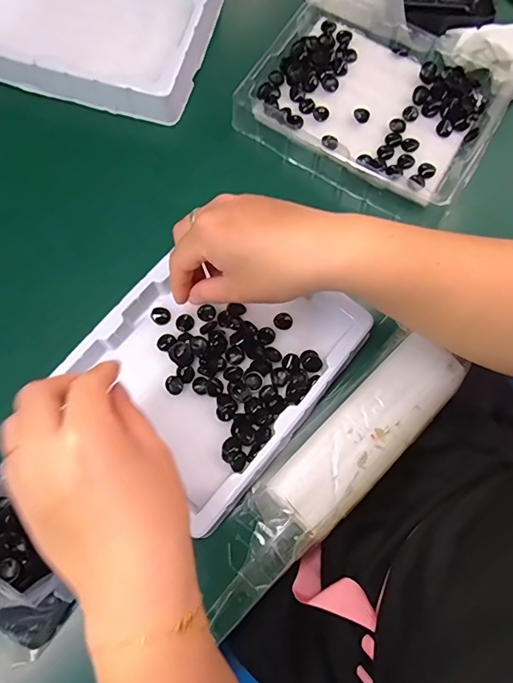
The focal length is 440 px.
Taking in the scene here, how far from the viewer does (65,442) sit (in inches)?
7.71

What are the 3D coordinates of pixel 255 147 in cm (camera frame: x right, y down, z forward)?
(0.0, -18.6, 44.6)

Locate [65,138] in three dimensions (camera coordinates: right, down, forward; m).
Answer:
(-0.180, -0.189, 0.445)

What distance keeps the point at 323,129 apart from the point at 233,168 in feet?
0.30

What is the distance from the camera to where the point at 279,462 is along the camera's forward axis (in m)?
0.35

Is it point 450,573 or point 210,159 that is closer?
point 450,573

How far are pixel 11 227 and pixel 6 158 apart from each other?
65mm

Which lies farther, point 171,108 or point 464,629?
point 171,108

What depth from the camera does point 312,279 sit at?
27.7 centimetres

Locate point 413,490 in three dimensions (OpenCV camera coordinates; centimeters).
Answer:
(13.9, 13.3, 37.3)

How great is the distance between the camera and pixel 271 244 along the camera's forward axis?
0.890ft

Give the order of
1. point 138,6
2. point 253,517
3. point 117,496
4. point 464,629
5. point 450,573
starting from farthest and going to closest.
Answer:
point 138,6
point 253,517
point 450,573
point 464,629
point 117,496

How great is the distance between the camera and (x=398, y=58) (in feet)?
1.50

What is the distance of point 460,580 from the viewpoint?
0.25 metres

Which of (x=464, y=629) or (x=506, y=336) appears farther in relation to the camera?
(x=506, y=336)

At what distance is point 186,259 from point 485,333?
0.685ft

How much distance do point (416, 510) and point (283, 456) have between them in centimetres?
12.5

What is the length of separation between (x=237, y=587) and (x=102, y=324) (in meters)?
0.23

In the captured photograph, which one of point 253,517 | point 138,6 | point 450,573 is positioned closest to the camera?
point 450,573

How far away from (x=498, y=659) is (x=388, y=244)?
22.6 cm

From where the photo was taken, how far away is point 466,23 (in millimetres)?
457

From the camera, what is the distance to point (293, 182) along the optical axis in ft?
1.45

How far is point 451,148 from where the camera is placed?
42.2cm
